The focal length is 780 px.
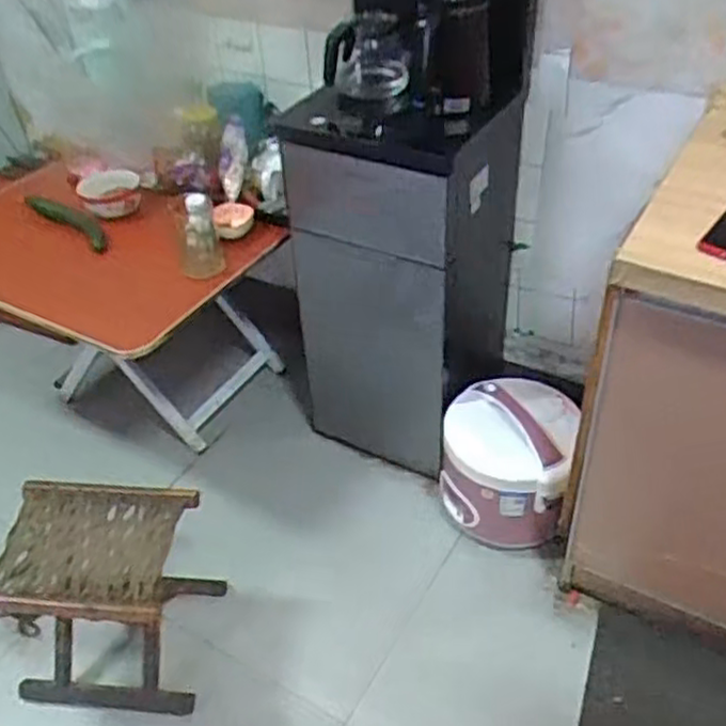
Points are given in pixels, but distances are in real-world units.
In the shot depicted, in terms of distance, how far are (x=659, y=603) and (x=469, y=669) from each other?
0.329 metres

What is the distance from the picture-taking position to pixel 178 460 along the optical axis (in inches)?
67.01

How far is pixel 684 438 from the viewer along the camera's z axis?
1136 millimetres

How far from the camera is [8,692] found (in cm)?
129.3

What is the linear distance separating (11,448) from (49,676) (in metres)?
0.607

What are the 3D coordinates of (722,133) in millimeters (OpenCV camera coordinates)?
(507, -323, 1099)

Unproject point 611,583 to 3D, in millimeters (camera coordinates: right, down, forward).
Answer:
(414, 367, 1296)

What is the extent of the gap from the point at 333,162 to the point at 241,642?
831 millimetres

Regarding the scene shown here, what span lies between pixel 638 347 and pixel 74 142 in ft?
5.153

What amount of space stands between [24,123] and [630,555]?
1803mm

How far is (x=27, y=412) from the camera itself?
5.817 ft

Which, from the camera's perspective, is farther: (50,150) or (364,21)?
(50,150)

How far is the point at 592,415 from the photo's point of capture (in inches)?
45.62

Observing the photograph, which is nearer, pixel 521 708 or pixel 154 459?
pixel 521 708

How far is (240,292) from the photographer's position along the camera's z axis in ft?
5.745

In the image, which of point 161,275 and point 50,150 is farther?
point 50,150

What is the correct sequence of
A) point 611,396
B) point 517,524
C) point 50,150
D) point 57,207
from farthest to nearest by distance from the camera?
point 50,150 → point 57,207 → point 517,524 → point 611,396

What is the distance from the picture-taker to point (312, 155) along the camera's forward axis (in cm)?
129.7

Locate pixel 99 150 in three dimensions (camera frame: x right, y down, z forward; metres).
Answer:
(-0.653, -0.528, 1.930)

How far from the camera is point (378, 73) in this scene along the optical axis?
1.363 meters

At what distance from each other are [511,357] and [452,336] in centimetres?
16.2

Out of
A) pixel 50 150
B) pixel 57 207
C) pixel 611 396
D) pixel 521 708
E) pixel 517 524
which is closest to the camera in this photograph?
pixel 611 396

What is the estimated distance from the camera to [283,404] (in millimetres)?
1740
